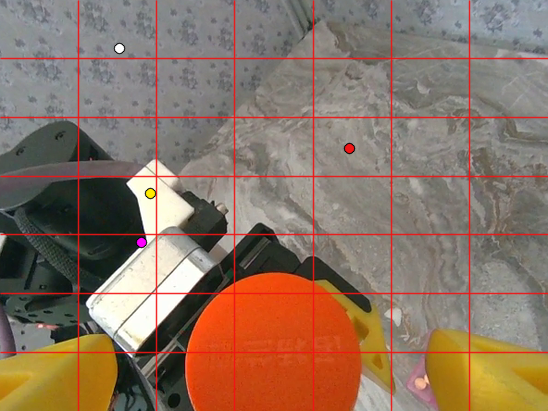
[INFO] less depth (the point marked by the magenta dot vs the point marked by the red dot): the point marked by the magenta dot
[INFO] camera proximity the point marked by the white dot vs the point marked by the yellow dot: the point marked by the yellow dot
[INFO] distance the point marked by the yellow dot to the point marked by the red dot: 0.482 m
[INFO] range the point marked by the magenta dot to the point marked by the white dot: 0.568 m
